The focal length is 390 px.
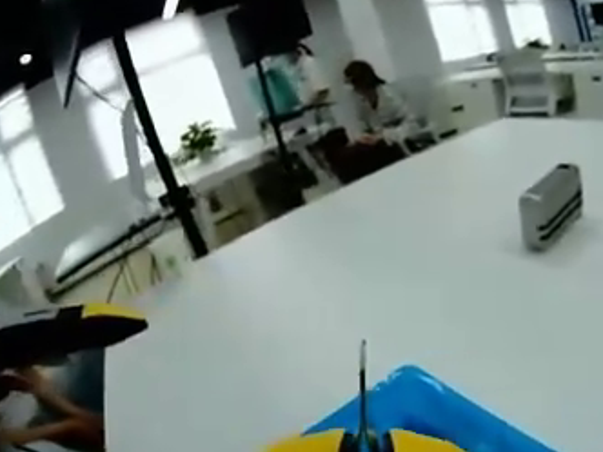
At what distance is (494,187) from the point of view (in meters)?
0.572

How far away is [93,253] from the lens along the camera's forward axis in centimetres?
69.4

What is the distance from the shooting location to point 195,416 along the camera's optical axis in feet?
1.066

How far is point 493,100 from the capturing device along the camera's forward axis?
107.92 inches

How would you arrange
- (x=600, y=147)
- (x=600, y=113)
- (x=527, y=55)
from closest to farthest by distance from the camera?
(x=600, y=147), (x=600, y=113), (x=527, y=55)

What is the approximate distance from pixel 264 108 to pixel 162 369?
1711 mm

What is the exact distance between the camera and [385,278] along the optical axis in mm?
439

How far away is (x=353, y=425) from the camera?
210 mm

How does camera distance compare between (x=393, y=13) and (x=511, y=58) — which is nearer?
(x=511, y=58)

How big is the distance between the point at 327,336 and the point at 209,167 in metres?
2.221

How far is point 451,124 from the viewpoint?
3529 millimetres

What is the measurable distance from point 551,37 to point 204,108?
19.223 feet

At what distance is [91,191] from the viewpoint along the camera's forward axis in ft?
12.677

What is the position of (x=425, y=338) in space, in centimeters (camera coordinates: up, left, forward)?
(-10.1, -10.9, 31.8)

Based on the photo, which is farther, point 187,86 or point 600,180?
point 187,86

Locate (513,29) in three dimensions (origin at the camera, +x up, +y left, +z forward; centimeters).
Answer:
(330.9, -330.8, 499.6)

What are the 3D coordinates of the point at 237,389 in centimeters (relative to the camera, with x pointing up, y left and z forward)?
(-15.6, 6.6, 34.4)

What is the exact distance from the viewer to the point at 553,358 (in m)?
0.233

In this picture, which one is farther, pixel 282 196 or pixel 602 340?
pixel 282 196

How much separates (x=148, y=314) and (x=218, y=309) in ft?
0.518

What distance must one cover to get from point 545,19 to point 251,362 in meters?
7.415

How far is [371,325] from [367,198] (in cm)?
40.0

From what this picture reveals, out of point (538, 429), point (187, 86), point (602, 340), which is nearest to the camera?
point (538, 429)
